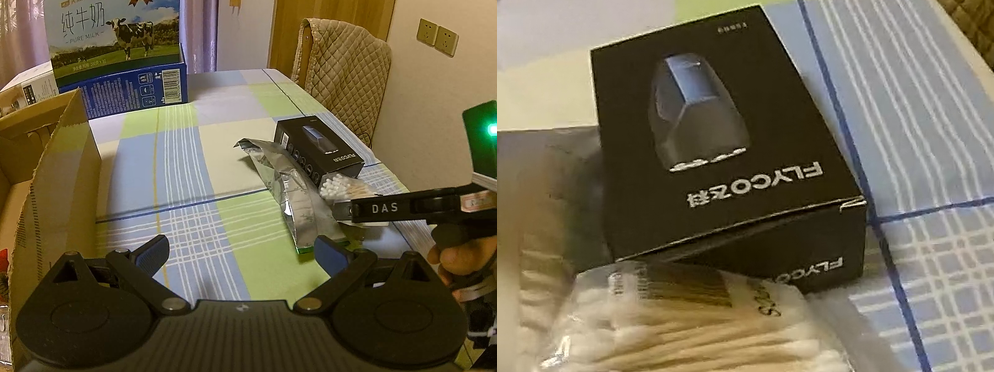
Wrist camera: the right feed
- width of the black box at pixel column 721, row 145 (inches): 3
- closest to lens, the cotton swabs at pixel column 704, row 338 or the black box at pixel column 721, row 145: cotton swabs
